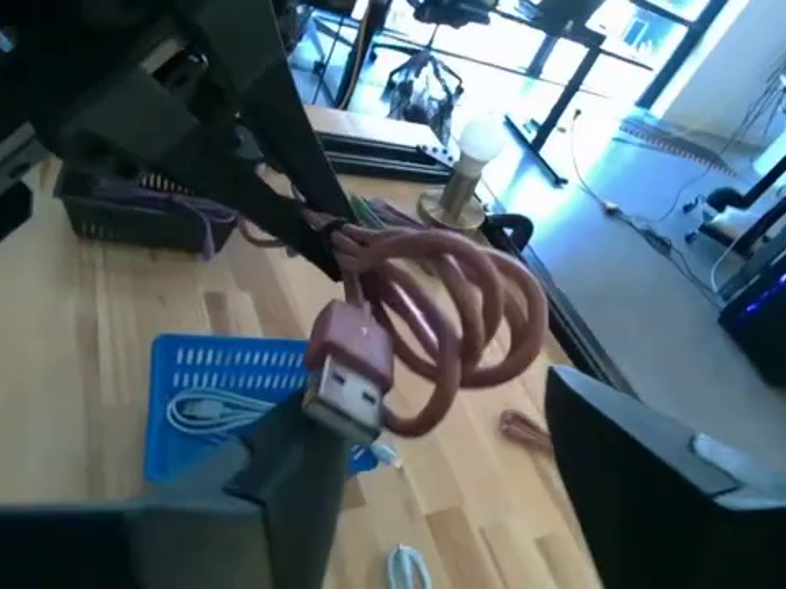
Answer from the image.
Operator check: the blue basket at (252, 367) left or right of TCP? Left.
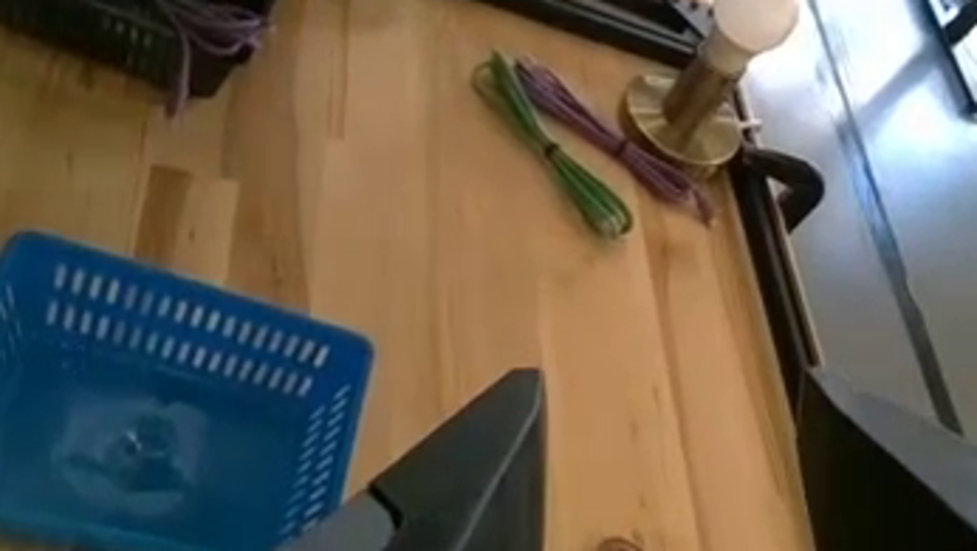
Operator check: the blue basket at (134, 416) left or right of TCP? Left.
